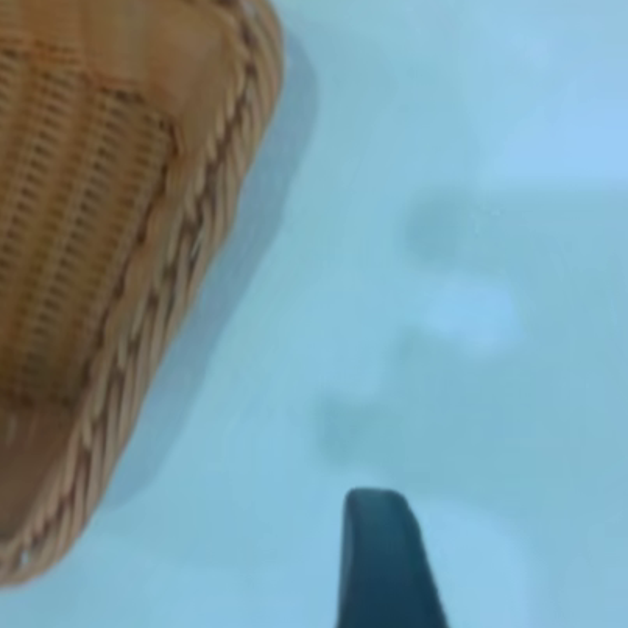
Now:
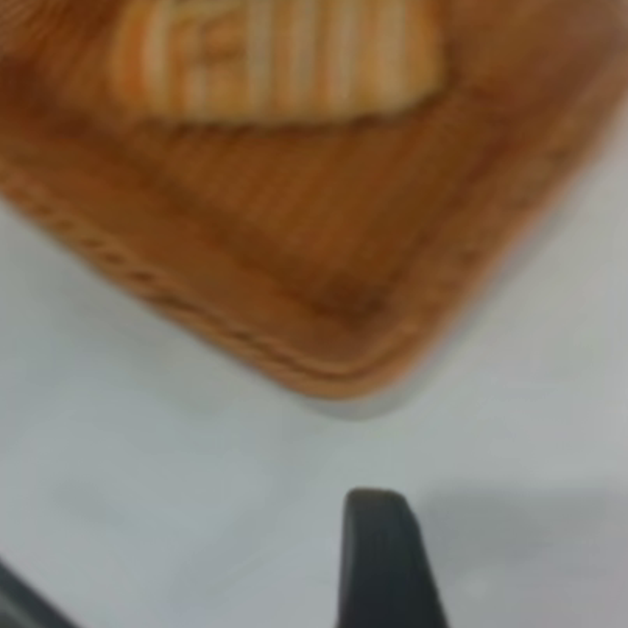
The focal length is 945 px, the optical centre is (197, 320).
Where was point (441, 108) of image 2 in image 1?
[96, 124]
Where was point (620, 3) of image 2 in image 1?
[218, 7]
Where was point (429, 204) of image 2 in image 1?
[111, 246]
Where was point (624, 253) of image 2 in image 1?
[342, 249]
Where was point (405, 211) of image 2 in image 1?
[87, 260]
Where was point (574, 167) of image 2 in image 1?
[208, 238]
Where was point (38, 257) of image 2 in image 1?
out of view
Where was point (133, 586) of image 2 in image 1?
out of view
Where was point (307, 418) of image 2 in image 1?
hidden
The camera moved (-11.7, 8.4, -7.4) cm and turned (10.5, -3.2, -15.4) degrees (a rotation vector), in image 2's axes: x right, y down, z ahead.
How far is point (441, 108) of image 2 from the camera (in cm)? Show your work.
In image 1: (96, 124)
Lens distortion: small
Corrected for the turn = (96, 124) rotated by (-10.5, 3.2, 15.4) degrees = (182, 286)
Parallax in x = 182 - 441 = -259 px
Pixels from centre = 182 - 197 = -15 px
Depth = (focal length * move right - pixels from centre * move ahead) / parallax = (945 * (-11.7) - (-15) * (-7.4)) / (-259) = (-11056.5 - 111) / (-259) = -11167.5 / (-259) = 43.1 cm
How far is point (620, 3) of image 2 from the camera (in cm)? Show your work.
In image 1: (218, 7)
Lens distortion: small
Corrected for the turn = (218, 7) rotated by (-10.5, 3.2, 15.4) degrees = (325, 210)
Parallax in x = 325 - 620 = -295 px
Pixels from centre = 325 - 197 = 128 px
Depth = (focal length * move right - pixels from centre * move ahead) / parallax = (945 * (-11.7) - 128 * (-7.4)) / (-295) = (-11056.5 - (-947.2)) / (-295) = -10109.3 / (-295) = 34.3 cm
